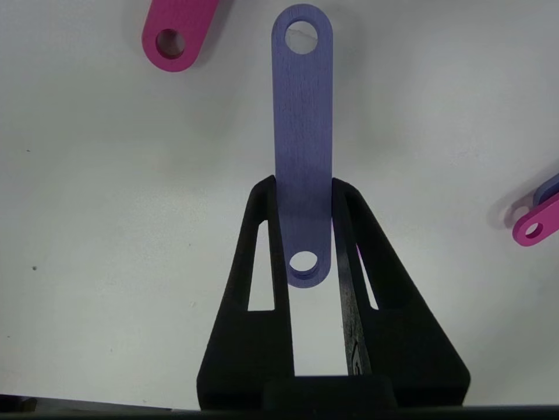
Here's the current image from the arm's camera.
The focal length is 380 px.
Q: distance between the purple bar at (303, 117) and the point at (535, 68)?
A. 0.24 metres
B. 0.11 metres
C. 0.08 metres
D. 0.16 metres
B. 0.11 metres
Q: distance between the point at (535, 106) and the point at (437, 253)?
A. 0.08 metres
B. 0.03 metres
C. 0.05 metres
A. 0.08 metres
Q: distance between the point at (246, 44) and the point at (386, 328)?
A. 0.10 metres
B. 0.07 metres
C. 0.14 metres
A. 0.10 metres
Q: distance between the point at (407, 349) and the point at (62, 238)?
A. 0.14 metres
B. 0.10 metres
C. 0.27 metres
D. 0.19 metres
A. 0.14 metres
